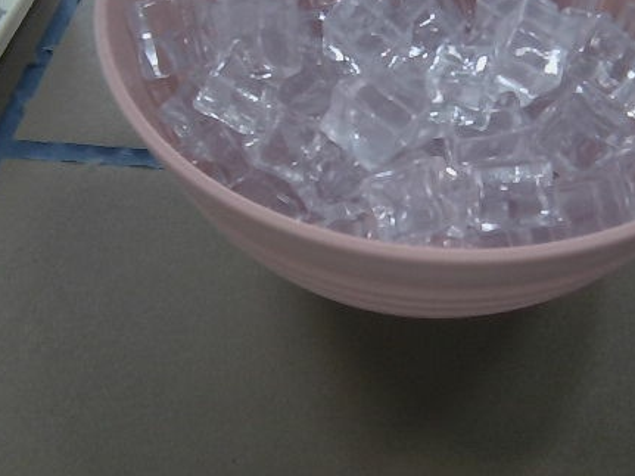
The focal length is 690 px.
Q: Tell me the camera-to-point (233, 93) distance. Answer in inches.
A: 8.3
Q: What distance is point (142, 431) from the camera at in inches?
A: 9.0
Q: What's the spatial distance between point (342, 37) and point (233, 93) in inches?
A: 1.8
